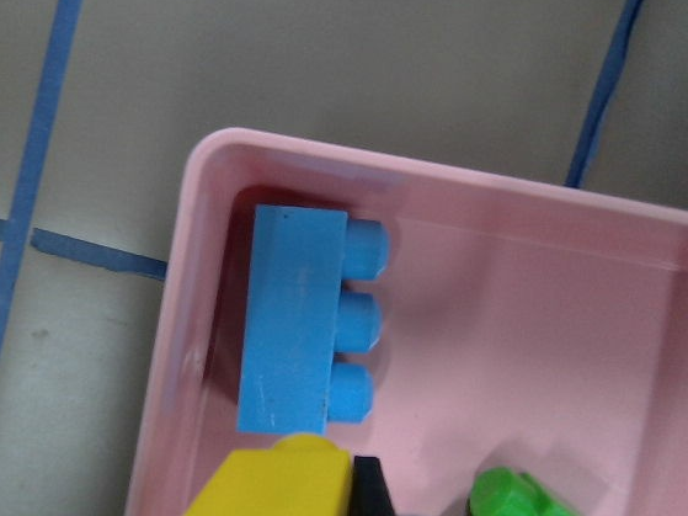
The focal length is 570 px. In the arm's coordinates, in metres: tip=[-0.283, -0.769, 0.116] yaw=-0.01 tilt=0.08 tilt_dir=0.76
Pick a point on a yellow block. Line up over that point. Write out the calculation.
Yellow block: pixel (287, 489)
Going straight down, the gripper lands at: (341, 486)
Error right in the image ≈ -0.016 m
Error up in the image ≈ 0.014 m
Image right, in the arm's axes = (cos(yaw), sin(yaw)) = (cos(-0.01), sin(-0.01)) = (1.000, -0.010)
Image up, in the arm's axes = (-sin(yaw), cos(yaw)) = (0.010, 1.000)
Move = error right · image right + error up · image up = -0.016 · (1.000, -0.010) + 0.014 · (0.010, 1.000) = (-0.016, 0.014) m
Target = tip + move = (-0.283, -0.769) + (-0.016, 0.014) = (-0.299, -0.755) m
Distance to move = √((-0.016)² + 0.014²) = 0.021 m
Lined up before moving (within 0.02 m)? 0.021 ≥ 0.02, so no
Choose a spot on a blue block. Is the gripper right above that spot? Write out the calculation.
Blue block: pixel (303, 322)
Going straight down, the gripper lands at: (341, 486)
Error right in the image ≈ -0.005 m
Error up in the image ≈ 0.037 m
Image right, in the arm's axes = (cos(yaw), sin(yaw)) = (cos(-0.01), sin(-0.01)) = (1.000, -0.010)
Image up, in the arm's axes = (-sin(yaw), cos(yaw)) = (0.010, 1.000)
Move = error right · image right + error up · image up = -0.005 · (1.000, -0.010) + 0.037 · (0.010, 1.000) = (-0.005, 0.037) m
Target = tip + move = (-0.283, -0.769) + (-0.005, 0.037) = (-0.288, -0.732) m
Distance to move = √((-0.005)² + 0.037²) = 0.037 m
Lined up (within 0.02 m)? 0.037 ≥ 0.02, so no
